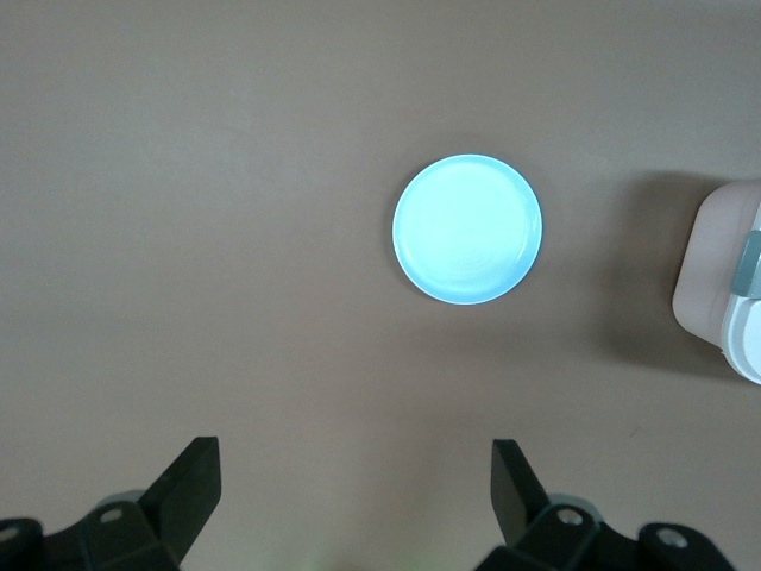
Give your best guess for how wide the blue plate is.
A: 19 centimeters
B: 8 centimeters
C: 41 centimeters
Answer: A
